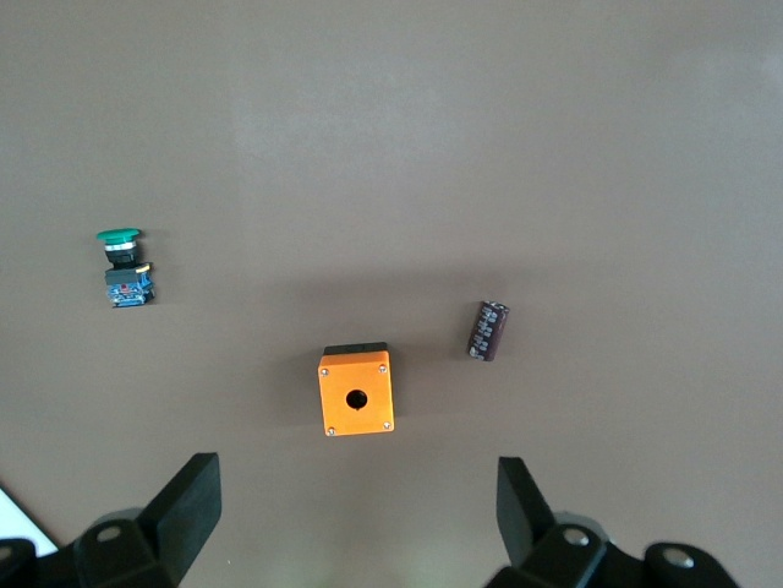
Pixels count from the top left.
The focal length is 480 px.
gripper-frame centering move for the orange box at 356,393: 2.6 centimetres left, 8.1 centimetres down
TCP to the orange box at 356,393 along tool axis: 32.6 centimetres
